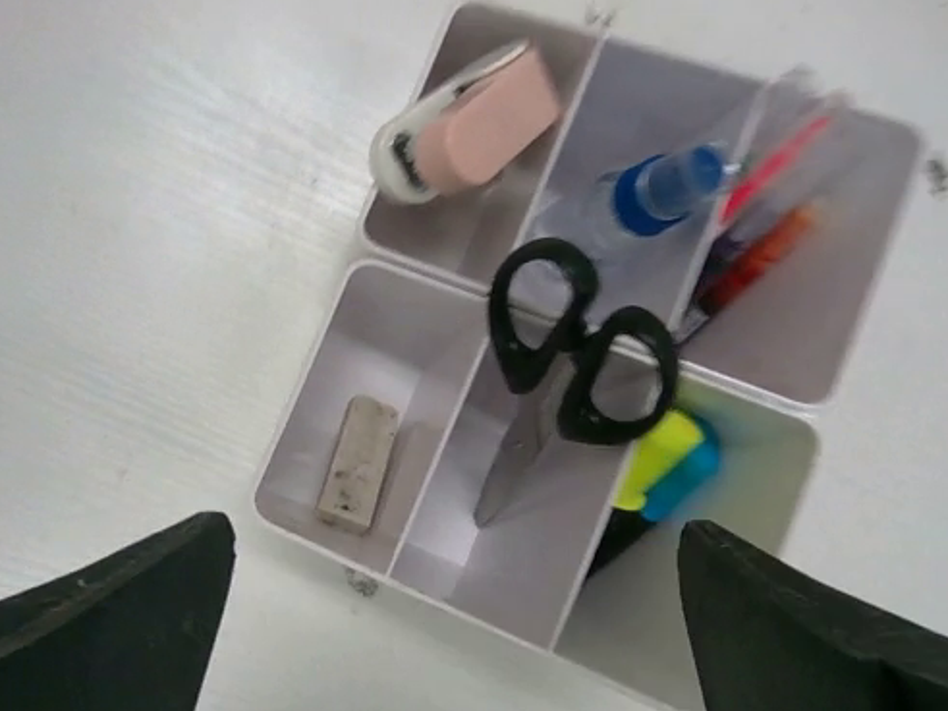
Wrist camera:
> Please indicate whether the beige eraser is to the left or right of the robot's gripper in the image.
Left
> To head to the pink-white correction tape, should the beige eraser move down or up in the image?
Up
